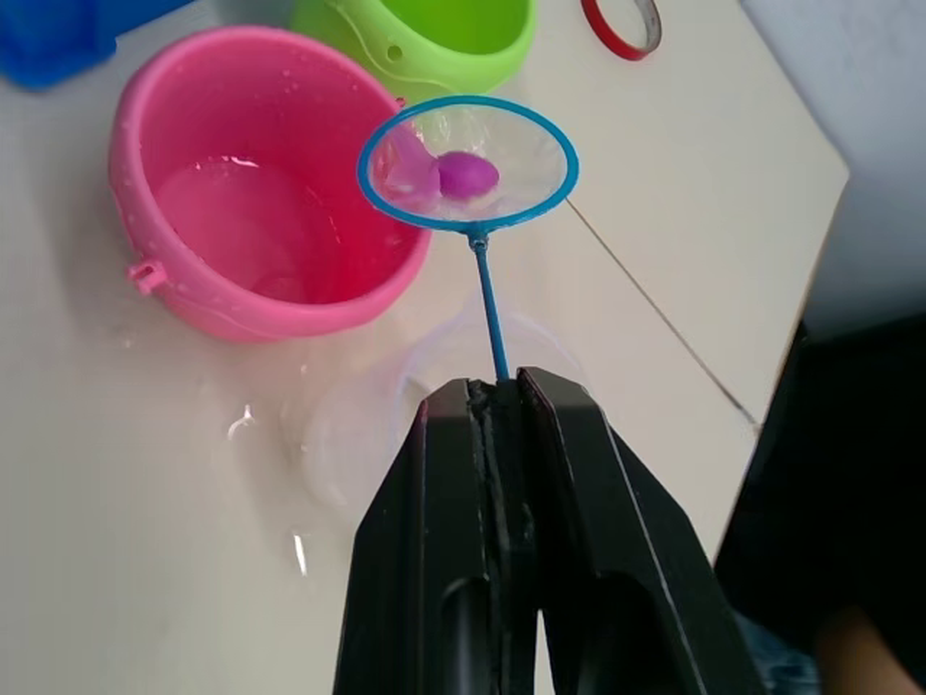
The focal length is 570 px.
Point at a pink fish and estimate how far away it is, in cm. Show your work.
Position in the image: (465, 174)
Endpoints: (376, 155), (474, 196)
Span in the image = √((474 - 376)² + (196 - 155)²) = 106 px
Real span ≈ 3.9 cm
Depth = focal length × real span / span in the image = 570 × 3.9 / 106 = 21.0 cm
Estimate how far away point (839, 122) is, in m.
0.67
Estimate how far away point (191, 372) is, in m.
0.26
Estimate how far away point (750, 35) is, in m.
0.60
